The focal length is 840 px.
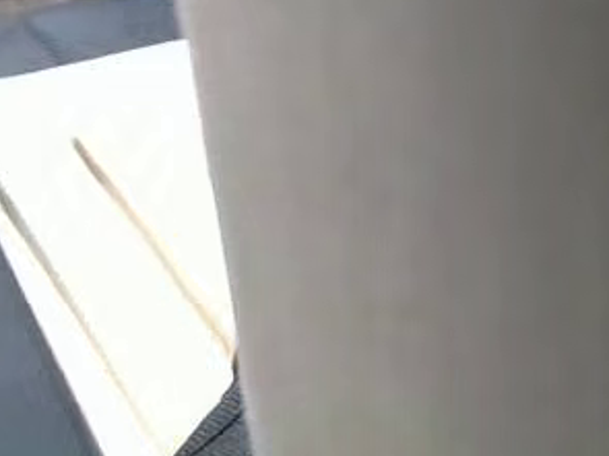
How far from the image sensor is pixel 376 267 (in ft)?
0.157

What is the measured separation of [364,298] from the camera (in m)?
0.049

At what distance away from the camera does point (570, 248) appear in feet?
0.141

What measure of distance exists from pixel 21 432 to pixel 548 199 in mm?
295

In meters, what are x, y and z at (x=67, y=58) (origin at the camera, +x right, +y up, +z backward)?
(-0.151, 0.111, -0.577)

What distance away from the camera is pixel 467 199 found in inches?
1.71

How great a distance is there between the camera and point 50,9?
2.167 feet

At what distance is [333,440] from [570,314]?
19 millimetres

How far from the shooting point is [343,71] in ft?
0.144

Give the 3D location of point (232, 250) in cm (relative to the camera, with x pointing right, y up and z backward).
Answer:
(-0.4, -0.1, -5.6)

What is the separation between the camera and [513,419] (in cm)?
4.8

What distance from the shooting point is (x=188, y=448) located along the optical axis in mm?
82

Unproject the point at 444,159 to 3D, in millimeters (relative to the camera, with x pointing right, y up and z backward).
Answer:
(7, 4, -43)

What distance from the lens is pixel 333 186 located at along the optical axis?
0.155 feet
